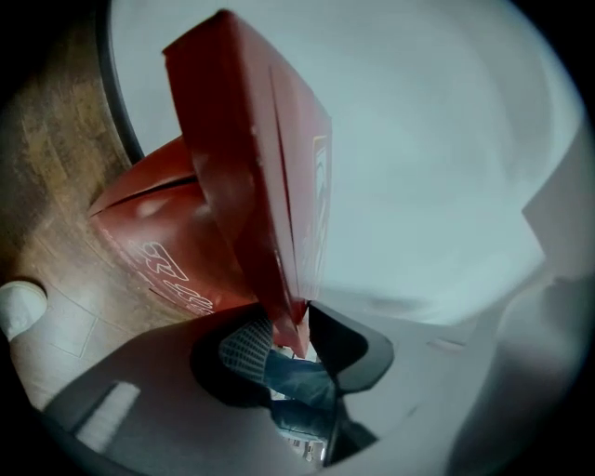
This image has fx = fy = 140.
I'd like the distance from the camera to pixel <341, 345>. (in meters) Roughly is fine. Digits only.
0.07
